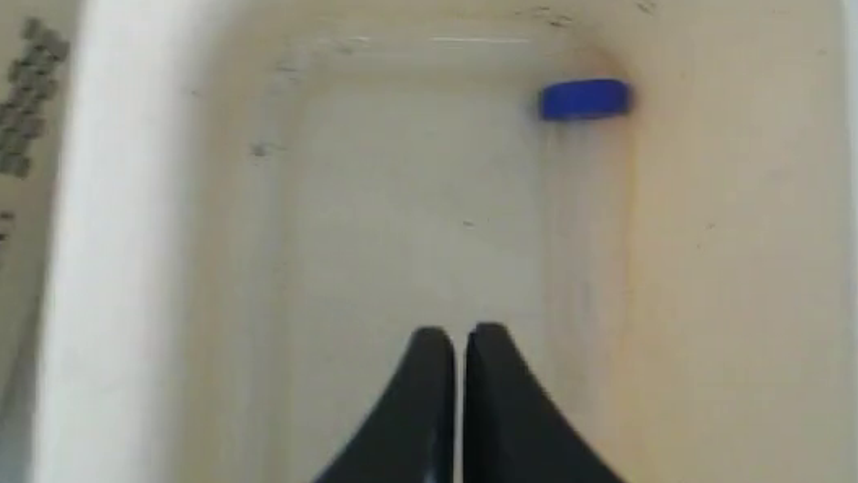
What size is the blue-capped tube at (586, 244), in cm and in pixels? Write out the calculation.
Actual size ≈ 13.8 cm
Endpoints: (586, 80), (586, 430)
Apparent size = 430 - 80 = 350 px
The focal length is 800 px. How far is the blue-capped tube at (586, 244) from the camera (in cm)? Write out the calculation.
Distance from the camera = focal length × actual size / apparent size = 800 × 13.8 / 350 = 31.5 cm
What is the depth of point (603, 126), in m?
0.327
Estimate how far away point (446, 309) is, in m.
0.317
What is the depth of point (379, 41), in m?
0.316
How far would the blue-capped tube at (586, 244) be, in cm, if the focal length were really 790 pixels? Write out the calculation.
Distance from the camera = focal length × actual size / apparent size = 790 × 13.8 / 350 = 31.1 cm
